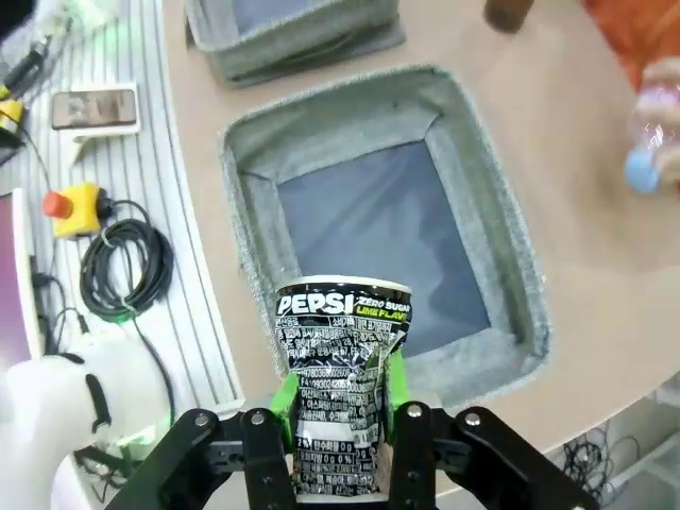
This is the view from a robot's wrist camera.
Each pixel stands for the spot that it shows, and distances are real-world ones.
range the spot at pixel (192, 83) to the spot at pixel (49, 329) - 467 millimeters
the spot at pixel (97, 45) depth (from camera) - 572 millimeters
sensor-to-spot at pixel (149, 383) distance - 456 millimeters
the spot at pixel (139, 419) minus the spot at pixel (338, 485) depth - 318 millimeters
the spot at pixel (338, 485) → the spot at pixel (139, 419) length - 434 millimeters
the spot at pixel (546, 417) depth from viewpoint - 349 millimeters
